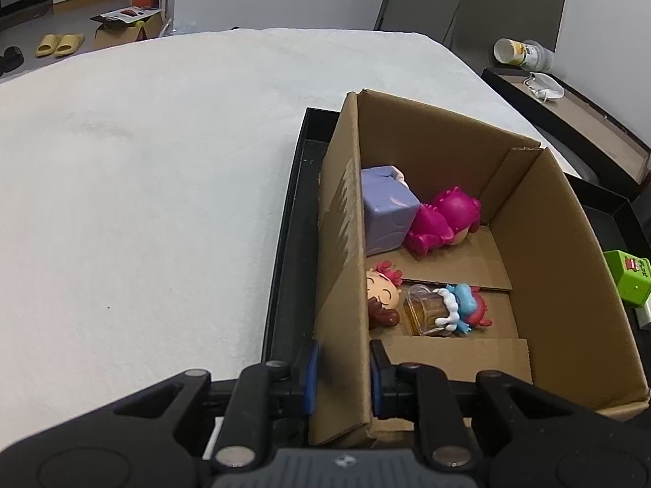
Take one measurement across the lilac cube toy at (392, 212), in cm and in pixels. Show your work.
True span: about 5.4 cm
Edges: (389, 165), (395, 249)
Span in pixels = sqrt((395 - 389)^2 + (249 - 165)^2) = 84 px
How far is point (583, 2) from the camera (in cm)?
61.2
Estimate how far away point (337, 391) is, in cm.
12.3
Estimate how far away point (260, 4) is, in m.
1.107
